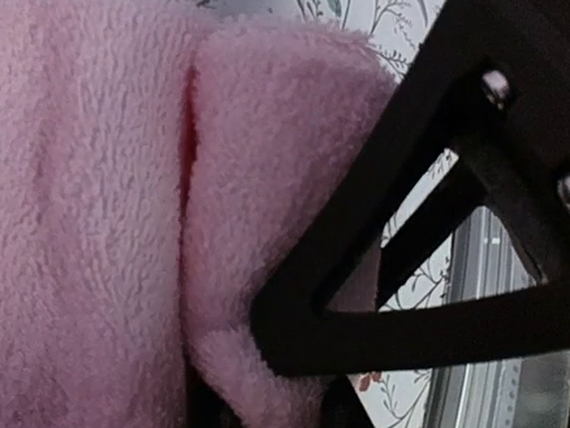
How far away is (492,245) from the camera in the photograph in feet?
0.947

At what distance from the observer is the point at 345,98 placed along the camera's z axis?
90 mm

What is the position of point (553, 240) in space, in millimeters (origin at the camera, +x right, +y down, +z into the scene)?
(45, 5, 65)

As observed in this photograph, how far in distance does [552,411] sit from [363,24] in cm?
51.9

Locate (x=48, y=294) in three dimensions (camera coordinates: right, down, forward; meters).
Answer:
(-0.043, 0.016, 0.072)

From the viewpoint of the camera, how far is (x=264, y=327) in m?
0.086

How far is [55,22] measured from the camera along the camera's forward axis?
7.7 cm

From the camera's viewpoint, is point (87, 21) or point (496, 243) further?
point (496, 243)

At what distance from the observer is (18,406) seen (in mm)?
67

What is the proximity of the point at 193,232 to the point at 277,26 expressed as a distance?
4.7 centimetres

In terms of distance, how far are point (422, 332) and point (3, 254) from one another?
73 mm

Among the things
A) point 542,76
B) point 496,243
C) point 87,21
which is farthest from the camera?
point 496,243

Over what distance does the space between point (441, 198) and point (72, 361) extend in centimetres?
9.3

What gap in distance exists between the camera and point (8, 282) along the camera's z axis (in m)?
0.068

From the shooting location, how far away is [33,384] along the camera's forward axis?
0.070 metres

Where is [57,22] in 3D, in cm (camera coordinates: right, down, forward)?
(-4.8, -3.9, 7.8)

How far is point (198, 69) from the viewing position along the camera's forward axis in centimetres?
9.1

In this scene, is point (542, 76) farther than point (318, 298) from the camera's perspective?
No

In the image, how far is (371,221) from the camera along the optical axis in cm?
7.8

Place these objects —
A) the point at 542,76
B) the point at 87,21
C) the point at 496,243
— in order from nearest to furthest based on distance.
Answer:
the point at 542,76
the point at 87,21
the point at 496,243

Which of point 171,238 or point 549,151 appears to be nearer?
point 549,151

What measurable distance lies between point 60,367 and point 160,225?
34 millimetres

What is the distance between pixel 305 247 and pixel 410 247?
4.1cm
